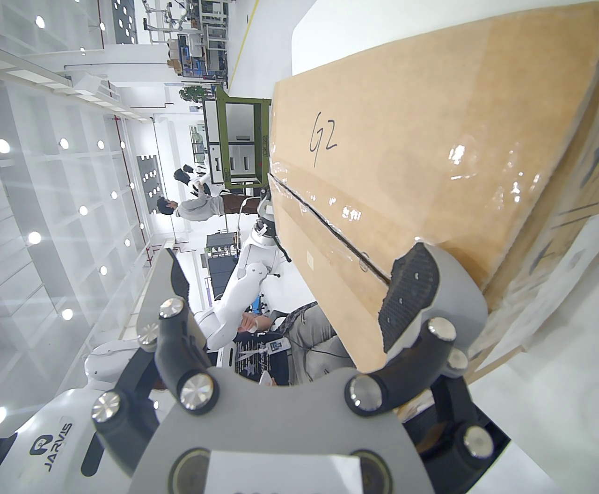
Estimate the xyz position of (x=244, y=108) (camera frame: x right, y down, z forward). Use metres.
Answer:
(-0.376, -1.056, 1.801)

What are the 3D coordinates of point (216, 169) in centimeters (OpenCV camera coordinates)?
(-65.8, -60.7, 197.3)

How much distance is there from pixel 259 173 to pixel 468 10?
6.097ft

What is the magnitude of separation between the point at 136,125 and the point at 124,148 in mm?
690

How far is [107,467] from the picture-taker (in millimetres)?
294

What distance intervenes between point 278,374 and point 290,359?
0.268ft

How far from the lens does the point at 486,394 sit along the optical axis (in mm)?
238

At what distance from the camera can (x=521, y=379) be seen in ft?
0.656

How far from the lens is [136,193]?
609.7 centimetres

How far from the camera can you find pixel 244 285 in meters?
0.562

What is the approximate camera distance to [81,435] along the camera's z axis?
1.001ft

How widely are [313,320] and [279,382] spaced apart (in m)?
0.305

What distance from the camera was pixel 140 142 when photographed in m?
5.844

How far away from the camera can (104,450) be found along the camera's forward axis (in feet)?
1.014

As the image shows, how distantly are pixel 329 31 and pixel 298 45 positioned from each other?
0.196 m

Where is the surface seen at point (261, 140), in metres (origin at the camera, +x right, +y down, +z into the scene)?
(-0.235, -0.770, 1.751)

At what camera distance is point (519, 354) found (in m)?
0.201
